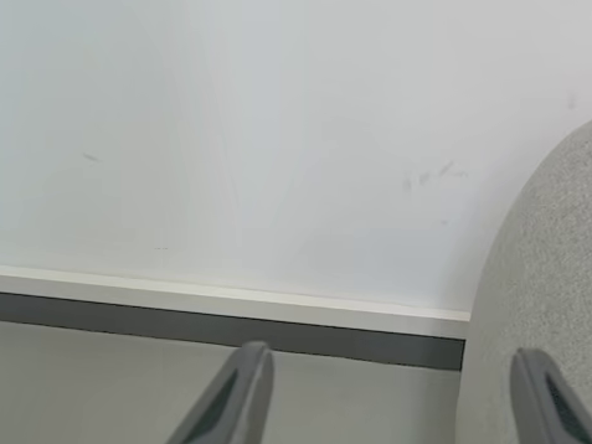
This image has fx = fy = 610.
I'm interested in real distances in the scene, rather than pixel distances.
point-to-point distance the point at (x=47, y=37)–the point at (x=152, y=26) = 0.09 m
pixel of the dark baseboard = (x=42, y=309)
